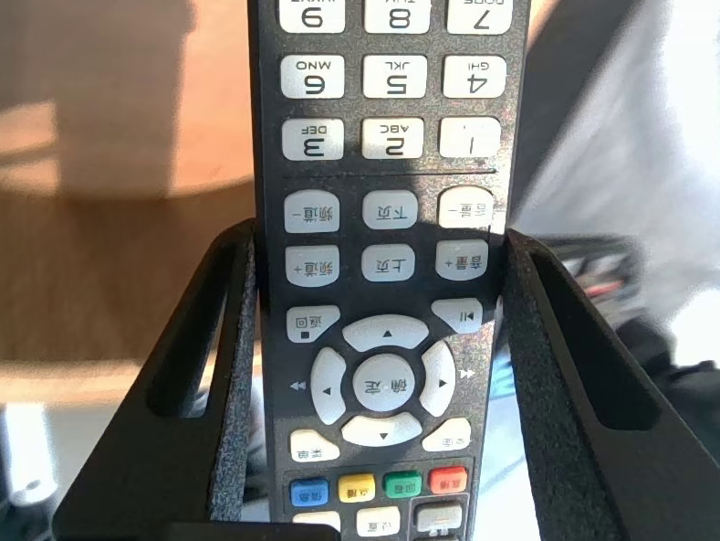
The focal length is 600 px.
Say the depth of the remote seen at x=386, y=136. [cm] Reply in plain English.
That's 11.6 centimetres.
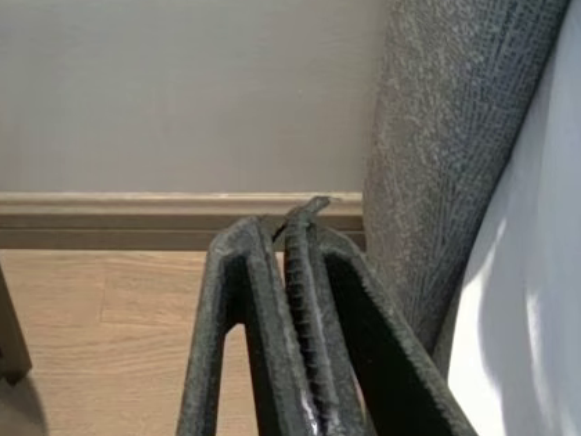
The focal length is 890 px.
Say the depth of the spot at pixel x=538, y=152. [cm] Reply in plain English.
That's 31.9 centimetres.
